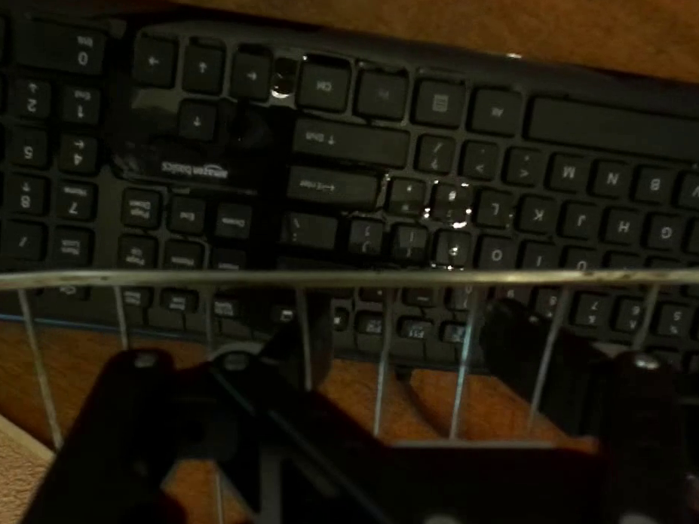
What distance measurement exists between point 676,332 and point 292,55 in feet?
0.683

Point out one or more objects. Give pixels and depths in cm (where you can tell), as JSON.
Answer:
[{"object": "black keyboard", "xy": [336, 184], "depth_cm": 23.0}, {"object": "grill rack", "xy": [237, 280]}]

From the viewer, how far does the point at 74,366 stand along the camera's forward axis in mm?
255

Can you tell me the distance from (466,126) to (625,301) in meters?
0.106

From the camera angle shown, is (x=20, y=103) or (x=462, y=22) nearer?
(x=20, y=103)

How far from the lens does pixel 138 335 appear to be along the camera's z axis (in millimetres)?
234

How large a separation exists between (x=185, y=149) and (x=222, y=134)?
0.63 inches

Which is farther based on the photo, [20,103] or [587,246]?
[587,246]

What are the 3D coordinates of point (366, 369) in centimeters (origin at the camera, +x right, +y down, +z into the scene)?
(0.8, 5.2, 26.9)

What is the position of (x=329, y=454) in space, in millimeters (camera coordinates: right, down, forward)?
(-3, 30, 88)

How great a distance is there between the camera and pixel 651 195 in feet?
0.814

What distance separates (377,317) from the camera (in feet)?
0.796

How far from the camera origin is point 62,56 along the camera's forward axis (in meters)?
0.207

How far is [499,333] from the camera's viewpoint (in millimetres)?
159

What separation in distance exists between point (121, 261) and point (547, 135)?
18.5 cm

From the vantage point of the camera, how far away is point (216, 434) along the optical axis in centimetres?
11.3

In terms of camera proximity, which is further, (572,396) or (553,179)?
(553,179)

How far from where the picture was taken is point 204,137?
219 mm
